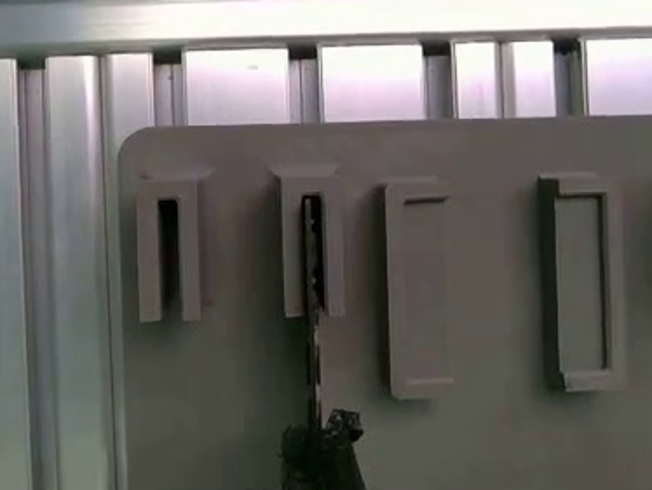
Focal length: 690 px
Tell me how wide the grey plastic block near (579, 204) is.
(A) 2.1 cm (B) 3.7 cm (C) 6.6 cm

A

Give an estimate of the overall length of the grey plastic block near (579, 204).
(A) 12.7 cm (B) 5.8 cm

B

